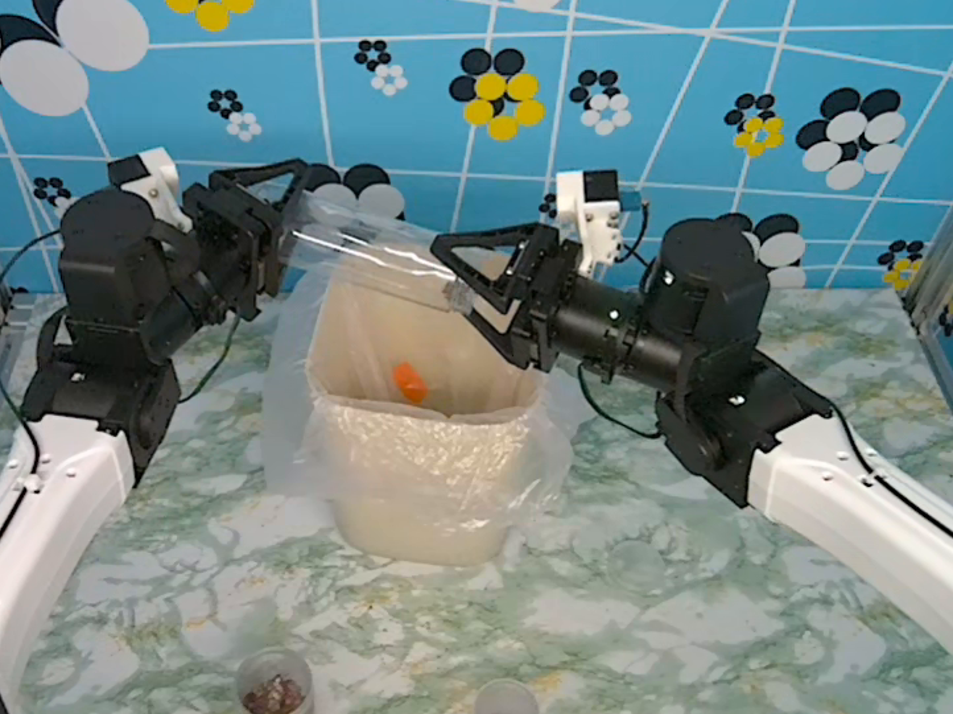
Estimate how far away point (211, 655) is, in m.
0.94
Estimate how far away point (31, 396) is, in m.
0.59
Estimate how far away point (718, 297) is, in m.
0.58
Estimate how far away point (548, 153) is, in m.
1.11
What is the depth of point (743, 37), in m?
1.00
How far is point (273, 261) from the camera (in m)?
0.71
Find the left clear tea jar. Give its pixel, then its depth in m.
(276, 684), 0.843 m
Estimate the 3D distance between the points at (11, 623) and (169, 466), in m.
0.60
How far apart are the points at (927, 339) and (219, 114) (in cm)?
92.8
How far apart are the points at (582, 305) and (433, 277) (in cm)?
10.8
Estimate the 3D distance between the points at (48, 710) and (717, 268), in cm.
71.1
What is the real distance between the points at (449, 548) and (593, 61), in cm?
53.4
